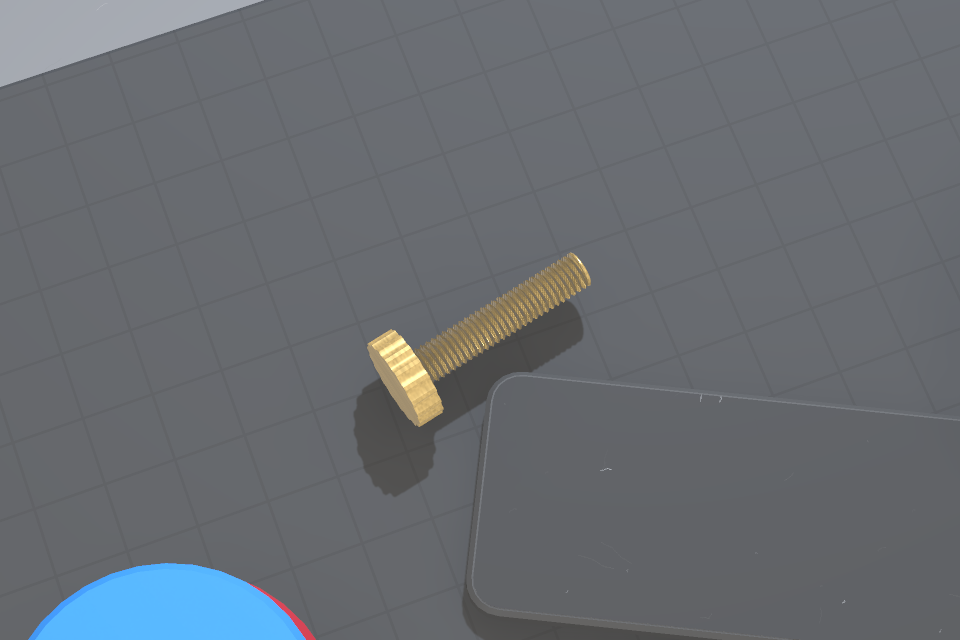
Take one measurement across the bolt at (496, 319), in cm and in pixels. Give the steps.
True span ≈ 6.9 cm
Edge pixels: (388, 388), (583, 265)
Span in the image = √((583 - 388)² + (388 - 265)²) = 231 px
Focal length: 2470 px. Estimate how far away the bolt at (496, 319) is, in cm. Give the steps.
Depth = focal length × true span / span in the image = 2470 × 6.9 / 231 = 73.8 cm
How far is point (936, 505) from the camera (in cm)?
71.8
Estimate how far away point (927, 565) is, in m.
0.712
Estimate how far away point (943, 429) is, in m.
0.726
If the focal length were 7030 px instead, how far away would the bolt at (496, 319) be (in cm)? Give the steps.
Depth = focal length × true span / span in the image = 7030 × 6.9 / 231 = 210.0 cm
